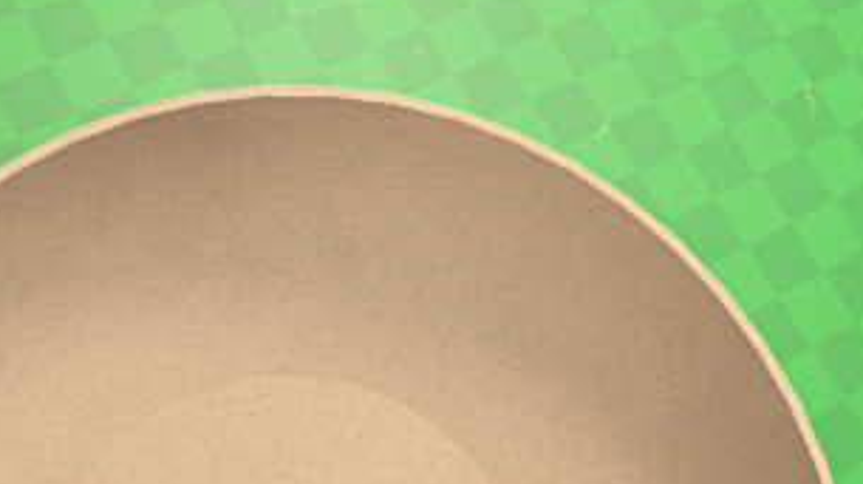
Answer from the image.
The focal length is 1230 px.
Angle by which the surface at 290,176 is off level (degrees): 62 deg
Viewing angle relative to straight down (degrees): 24 deg
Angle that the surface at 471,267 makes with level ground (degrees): 48 deg
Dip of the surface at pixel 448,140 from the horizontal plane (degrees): 86 deg
